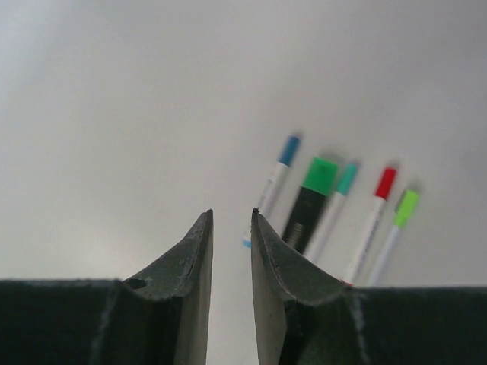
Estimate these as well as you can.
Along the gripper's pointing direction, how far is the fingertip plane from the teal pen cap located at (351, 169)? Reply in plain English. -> The remaining forward travel before the fingers are even with the teal pen cap located at (351, 169) is 0.131 metres.
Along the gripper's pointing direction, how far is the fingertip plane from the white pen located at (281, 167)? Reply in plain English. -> The remaining forward travel before the fingers are even with the white pen located at (281, 167) is 0.142 metres.
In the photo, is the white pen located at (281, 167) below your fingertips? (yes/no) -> No.
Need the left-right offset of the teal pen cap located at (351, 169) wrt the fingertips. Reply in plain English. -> The side offset from the fingertips to the teal pen cap located at (351, 169) works out to 0.114 metres to the right.
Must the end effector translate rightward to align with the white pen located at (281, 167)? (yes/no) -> Yes
